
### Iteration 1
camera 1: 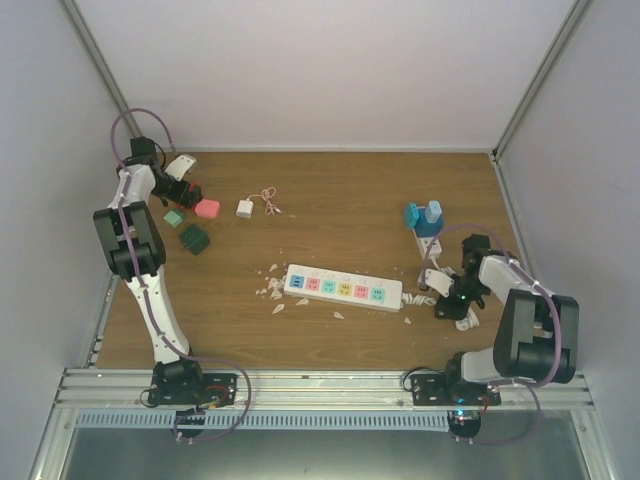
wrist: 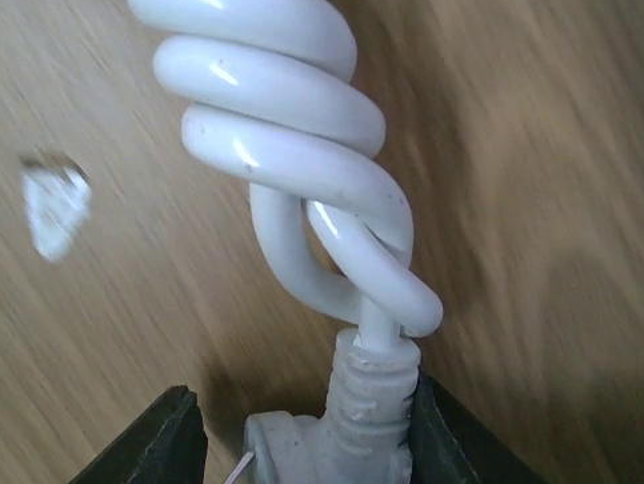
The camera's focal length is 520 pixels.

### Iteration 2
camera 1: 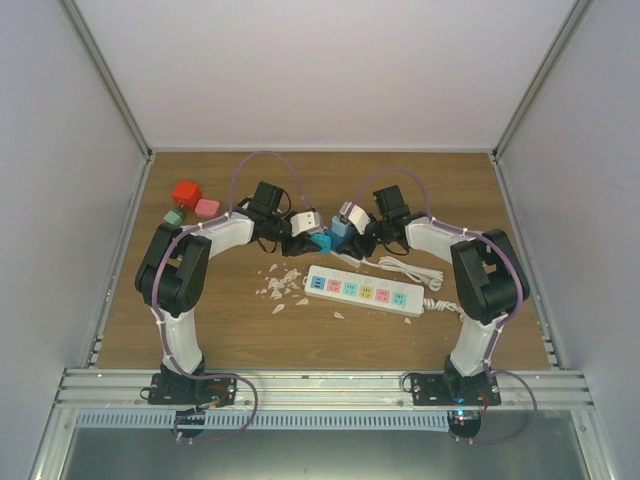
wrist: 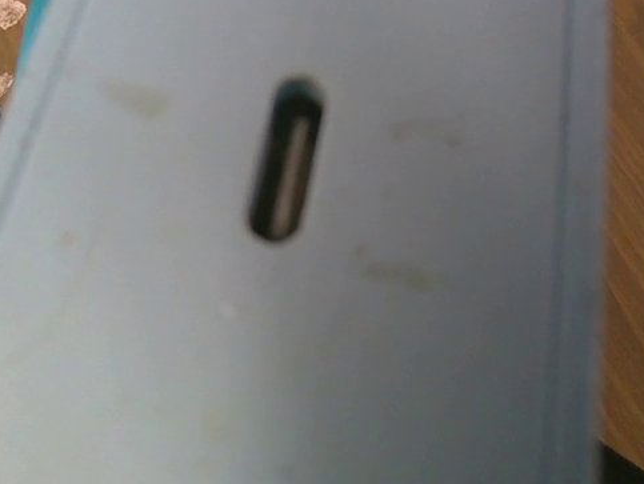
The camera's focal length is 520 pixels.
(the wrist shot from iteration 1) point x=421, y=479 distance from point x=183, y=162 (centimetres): 6
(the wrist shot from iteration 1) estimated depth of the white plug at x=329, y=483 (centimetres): 8
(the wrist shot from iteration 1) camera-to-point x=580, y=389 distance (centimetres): 9
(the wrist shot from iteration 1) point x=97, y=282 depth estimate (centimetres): 9
